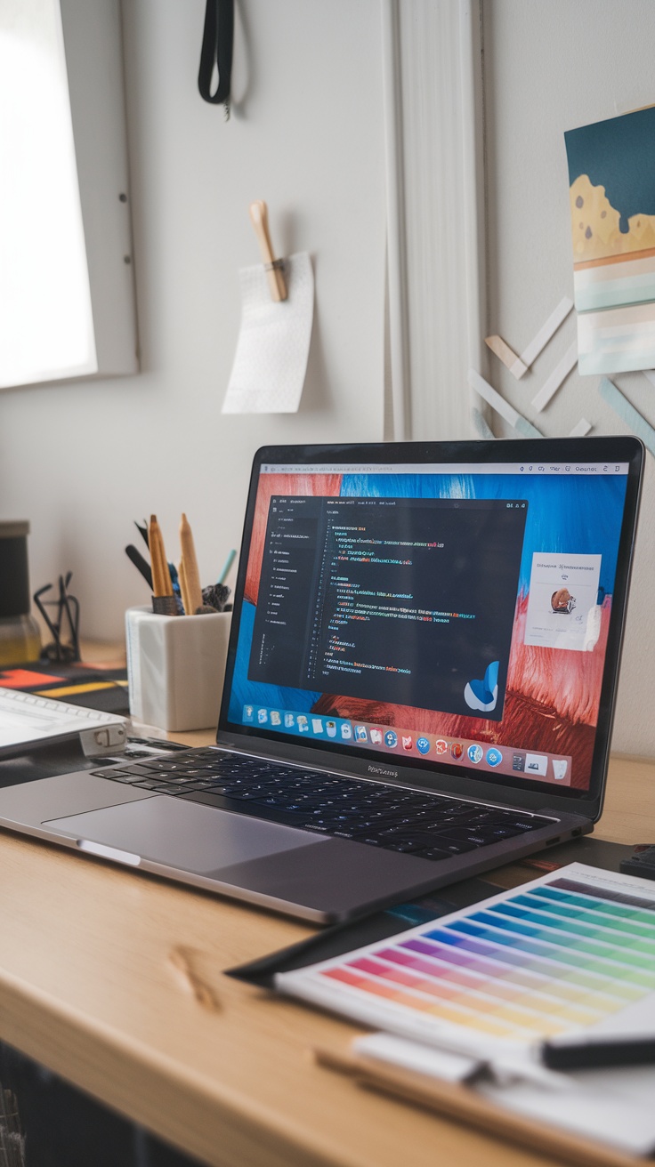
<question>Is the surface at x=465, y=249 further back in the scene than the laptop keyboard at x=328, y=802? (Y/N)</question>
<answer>Y</answer>
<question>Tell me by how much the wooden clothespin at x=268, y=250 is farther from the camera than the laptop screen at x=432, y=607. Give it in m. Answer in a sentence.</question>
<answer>The wooden clothespin at x=268, y=250 sits 0.284 m further back.</answer>
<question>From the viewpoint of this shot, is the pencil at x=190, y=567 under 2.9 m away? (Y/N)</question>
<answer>Y</answer>
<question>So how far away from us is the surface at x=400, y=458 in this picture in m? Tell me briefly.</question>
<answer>Approximately 1.026 m.</answer>
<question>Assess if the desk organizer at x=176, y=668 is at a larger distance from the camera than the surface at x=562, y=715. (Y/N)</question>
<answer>Y</answer>
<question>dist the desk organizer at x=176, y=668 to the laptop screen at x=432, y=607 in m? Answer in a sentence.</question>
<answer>It's about 0.253 m.</answer>
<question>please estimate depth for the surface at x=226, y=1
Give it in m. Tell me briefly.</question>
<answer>About 1.296 m from the camera.</answer>
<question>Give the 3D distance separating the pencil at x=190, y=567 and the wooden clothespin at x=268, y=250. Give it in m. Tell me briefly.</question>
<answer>Around 0.273 m.</answer>
